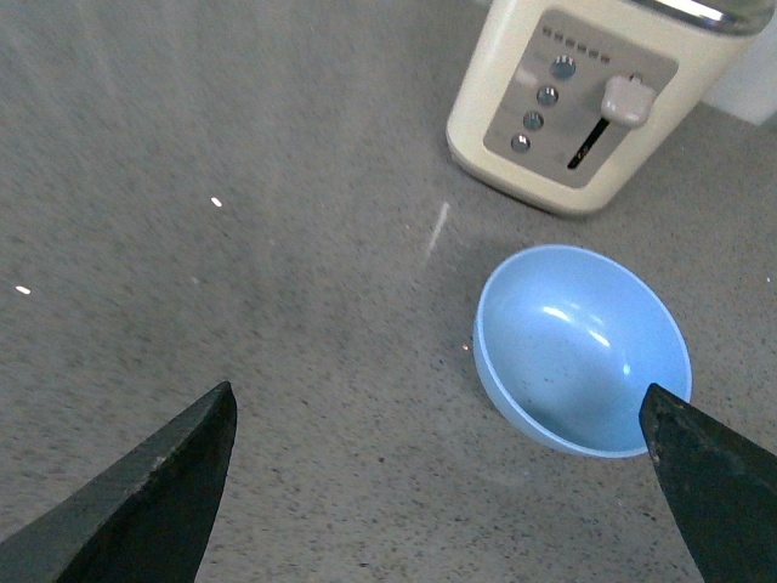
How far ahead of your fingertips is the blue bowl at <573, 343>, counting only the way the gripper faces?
Still 0.202 metres.
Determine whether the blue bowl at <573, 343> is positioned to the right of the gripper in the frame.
Yes
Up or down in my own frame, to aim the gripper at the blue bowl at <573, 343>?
Go down.
